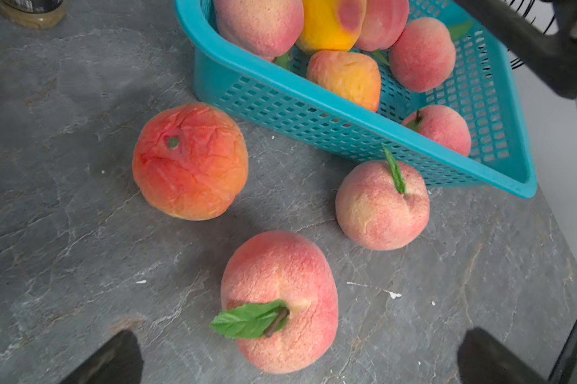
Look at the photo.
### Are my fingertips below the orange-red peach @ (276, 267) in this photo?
yes

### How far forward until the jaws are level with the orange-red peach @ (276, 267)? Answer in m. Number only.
0.085

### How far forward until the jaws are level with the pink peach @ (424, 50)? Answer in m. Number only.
0.325

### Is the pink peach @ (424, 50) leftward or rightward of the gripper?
right

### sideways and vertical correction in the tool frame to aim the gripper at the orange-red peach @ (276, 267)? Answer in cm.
1.3 left and 5.7 down

